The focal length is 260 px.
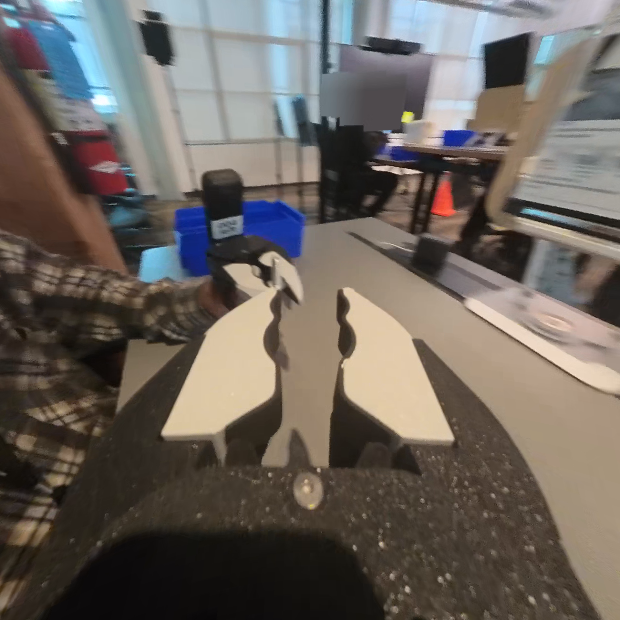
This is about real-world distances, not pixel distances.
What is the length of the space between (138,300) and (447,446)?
1.462ft

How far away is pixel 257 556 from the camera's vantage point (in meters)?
0.04

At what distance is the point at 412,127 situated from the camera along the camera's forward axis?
2710 millimetres

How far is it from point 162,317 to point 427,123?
3178 mm

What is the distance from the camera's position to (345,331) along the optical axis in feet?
0.34

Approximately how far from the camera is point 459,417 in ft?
0.22

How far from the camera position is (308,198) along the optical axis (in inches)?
174.24

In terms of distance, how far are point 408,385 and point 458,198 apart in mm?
3138

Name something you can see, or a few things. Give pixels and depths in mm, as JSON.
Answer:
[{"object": "small black block", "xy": [431, 251], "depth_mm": 624}, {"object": "bolt", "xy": [276, 273], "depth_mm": 263}]

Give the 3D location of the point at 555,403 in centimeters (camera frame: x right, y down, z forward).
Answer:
(30.4, 11.6, 32.2)

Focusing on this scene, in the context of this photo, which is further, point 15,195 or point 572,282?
point 572,282

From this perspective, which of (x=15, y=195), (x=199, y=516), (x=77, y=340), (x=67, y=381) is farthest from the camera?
(x=15, y=195)

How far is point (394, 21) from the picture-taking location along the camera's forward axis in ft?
14.41

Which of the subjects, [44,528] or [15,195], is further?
[15,195]

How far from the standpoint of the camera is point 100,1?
2.98 m

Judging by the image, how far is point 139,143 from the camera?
12.429ft

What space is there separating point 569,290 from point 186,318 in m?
1.81

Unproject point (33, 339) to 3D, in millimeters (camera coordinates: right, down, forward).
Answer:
(-334, 35, 314)
